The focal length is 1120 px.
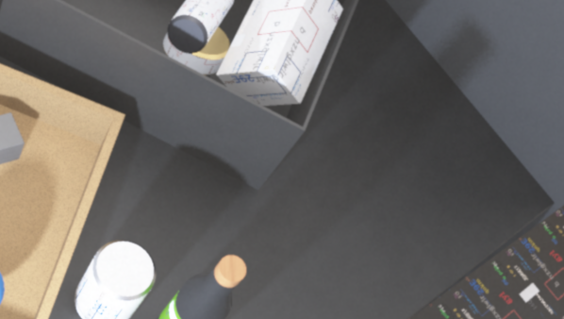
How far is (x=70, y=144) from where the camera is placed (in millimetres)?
1430

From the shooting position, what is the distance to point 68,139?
1433mm

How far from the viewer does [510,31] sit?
5.205 feet

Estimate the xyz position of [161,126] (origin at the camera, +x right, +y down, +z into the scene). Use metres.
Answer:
(-0.158, -0.043, 1.460)

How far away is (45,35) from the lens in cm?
138.4

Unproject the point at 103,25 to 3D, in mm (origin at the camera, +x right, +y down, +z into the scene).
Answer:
(-214, -161, 1329)

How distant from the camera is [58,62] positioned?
4.668 ft

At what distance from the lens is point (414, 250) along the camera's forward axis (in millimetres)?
1549

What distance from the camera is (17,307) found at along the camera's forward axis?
1.308 metres

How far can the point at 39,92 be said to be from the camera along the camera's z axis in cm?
137.7

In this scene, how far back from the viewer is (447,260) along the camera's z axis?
1562 mm
